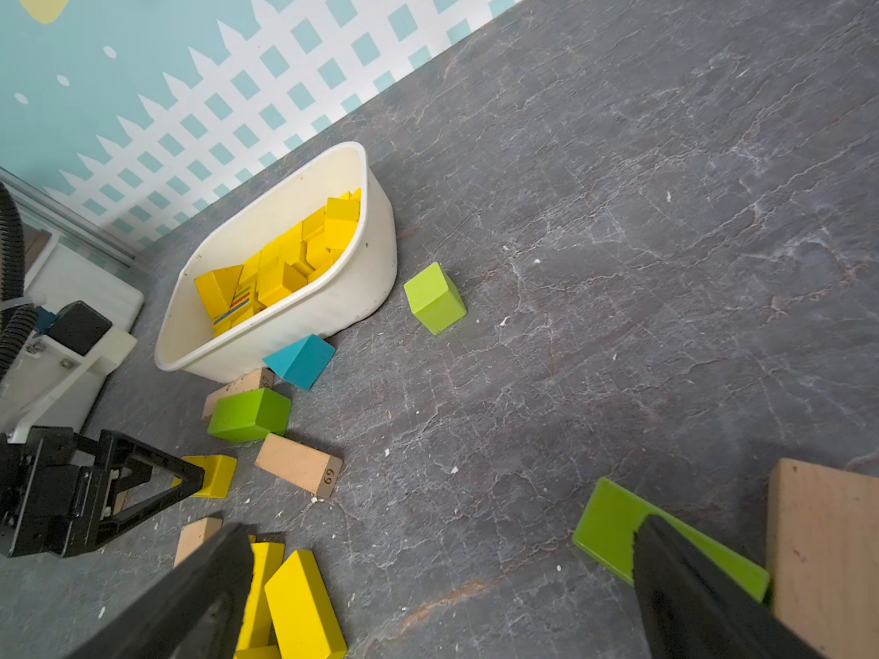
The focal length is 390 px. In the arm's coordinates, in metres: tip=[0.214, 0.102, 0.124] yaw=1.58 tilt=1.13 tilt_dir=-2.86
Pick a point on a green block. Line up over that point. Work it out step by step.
Green block: at (437, 306)
Where the gripper would land: (562, 583)
Offset right in the picture ≈ -0.053 m
Offset up in the picture ≈ 0.150 m
Picture right, in the arm's axes = (cos(yaw), sin(yaw)) = (cos(1.58), sin(1.58)) = (-0.009, 1.000)
Picture up, in the arm's axes = (-sin(yaw), cos(yaw)) = (-1.000, -0.009)
Move = offset right · picture right + offset up · picture up = -0.053 · (-0.009, 1.000) + 0.150 · (-1.000, -0.009) = (-0.150, -0.054) m
Target = tip + move = (0.214, 0.102) + (-0.150, -0.054) = (0.064, 0.048) m
Distance to move = √((-0.150)² + (-0.054)²) = 0.159 m
Lined up before moving (within 0.02 m)? 0.159 ≥ 0.02, so no
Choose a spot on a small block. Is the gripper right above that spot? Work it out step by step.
Small block: at (288, 459)
Where the gripper would land: (562, 583)
Offset right in the picture ≈ -0.181 m
Offset up in the picture ≈ 0.074 m
Picture right, in the arm's axes = (cos(yaw), sin(yaw)) = (cos(1.58), sin(1.58)) = (-0.009, 1.000)
Picture up, in the arm's axes = (-sin(yaw), cos(yaw)) = (-1.000, -0.009)
Move = offset right · picture right + offset up · picture up = -0.181 · (-0.009, 1.000) + 0.074 · (-1.000, -0.009) = (-0.072, -0.182) m
Target = tip + move = (0.214, 0.102) + (-0.072, -0.182) = (0.142, -0.080) m
Distance to move = √((-0.072)² + (-0.182)²) = 0.196 m
Lined up (within 0.02 m)? 0.196 ≥ 0.02, so no
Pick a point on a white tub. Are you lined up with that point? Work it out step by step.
White tub: at (329, 304)
Where the gripper would land: (562, 583)
Offset right in the picture ≈ -0.135 m
Offset up in the picture ≈ 0.170 m
Picture right, in the arm's axes = (cos(yaw), sin(yaw)) = (cos(1.58), sin(1.58)) = (-0.009, 1.000)
Picture up, in the arm's axes = (-sin(yaw), cos(yaw)) = (-1.000, -0.009)
Move = offset right · picture right + offset up · picture up = -0.135 · (-0.009, 1.000) + 0.170 · (-1.000, -0.009) = (-0.169, -0.137) m
Target = tip + move = (0.214, 0.102) + (-0.169, -0.137) = (0.045, -0.035) m
Distance to move = √((-0.169)² + (-0.137)²) = 0.218 m
Lined up (within 0.02 m)? 0.218 ≥ 0.02, so no
